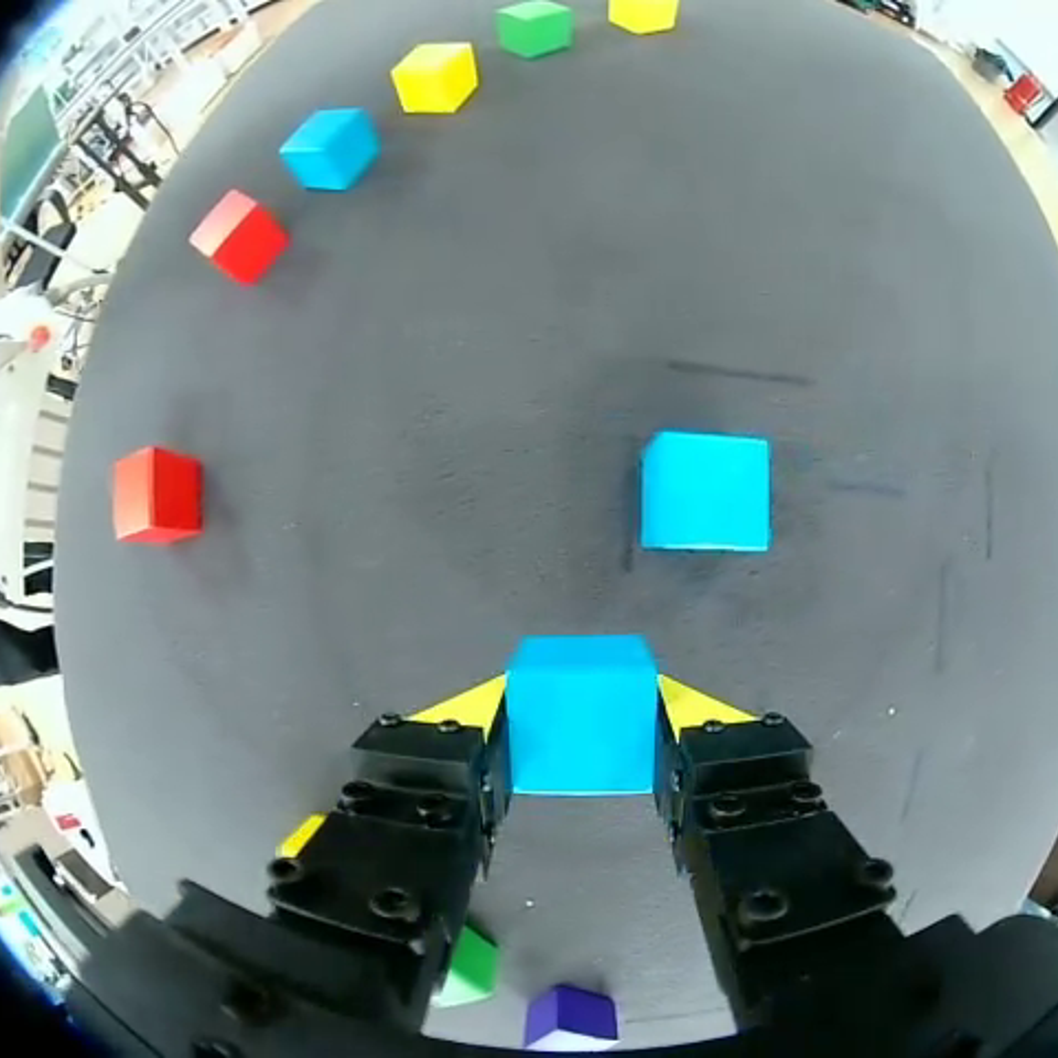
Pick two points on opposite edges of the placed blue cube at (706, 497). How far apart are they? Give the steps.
True span ≈ 3.0 cm
Edge pixels: (706, 433), (706, 549)
Apparent span = 549 − 433 = 116 px
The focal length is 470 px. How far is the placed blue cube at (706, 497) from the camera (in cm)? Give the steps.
Distance = focal length × true span ÷ apparent span = 470 × 3.0 ÷ 116 = 12.2 cm
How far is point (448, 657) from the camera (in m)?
0.137
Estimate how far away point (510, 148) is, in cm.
15.5
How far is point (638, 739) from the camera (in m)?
0.083
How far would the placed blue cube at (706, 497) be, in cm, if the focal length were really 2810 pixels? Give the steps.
Distance = focal length × true span ÷ apparent span = 2810 × 3.0 ÷ 116 = 72.7 cm
